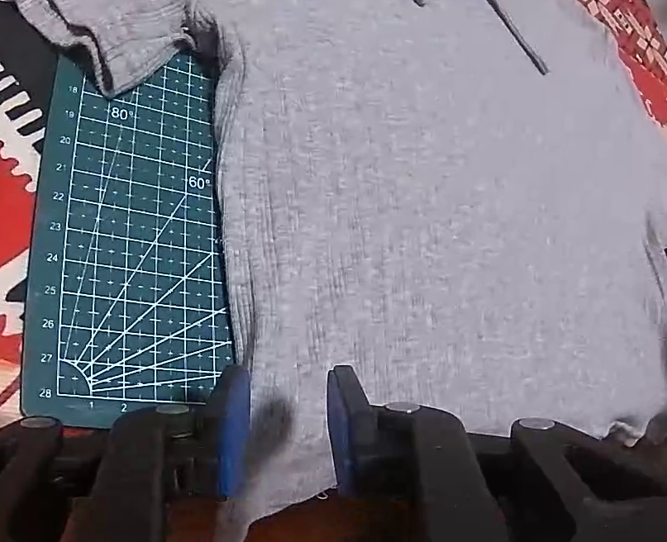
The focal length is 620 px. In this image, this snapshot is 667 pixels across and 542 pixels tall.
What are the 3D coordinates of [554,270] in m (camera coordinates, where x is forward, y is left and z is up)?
(0.328, -0.123, -0.001)

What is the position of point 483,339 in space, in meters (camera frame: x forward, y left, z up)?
(0.273, -0.068, -0.031)

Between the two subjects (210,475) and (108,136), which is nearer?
(210,475)

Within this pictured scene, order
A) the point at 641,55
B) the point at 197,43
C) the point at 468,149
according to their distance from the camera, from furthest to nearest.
1. the point at 641,55
2. the point at 468,149
3. the point at 197,43

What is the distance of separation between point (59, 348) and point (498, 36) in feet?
1.11

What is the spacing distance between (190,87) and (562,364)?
0.750 feet

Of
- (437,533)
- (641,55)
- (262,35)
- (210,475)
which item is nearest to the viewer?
(437,533)

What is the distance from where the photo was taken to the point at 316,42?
0.27 metres

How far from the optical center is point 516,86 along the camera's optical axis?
37.0cm

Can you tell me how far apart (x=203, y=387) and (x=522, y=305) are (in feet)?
0.58

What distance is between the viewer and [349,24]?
286mm

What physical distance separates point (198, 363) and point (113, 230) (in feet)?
0.16

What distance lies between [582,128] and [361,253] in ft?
0.84

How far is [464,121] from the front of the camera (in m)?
0.32

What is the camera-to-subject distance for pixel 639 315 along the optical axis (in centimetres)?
38.1

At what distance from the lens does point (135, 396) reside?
17.4cm

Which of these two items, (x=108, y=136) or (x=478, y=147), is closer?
(x=108, y=136)

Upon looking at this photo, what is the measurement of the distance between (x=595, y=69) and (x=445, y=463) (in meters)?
0.48

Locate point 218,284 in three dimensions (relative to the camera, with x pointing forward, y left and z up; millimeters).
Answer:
(202, 38, -5)

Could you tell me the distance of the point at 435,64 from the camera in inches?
12.64

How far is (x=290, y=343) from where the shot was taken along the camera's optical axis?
0.690ft

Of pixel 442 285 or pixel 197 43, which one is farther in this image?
pixel 442 285

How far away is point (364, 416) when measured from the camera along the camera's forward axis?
0.11 m
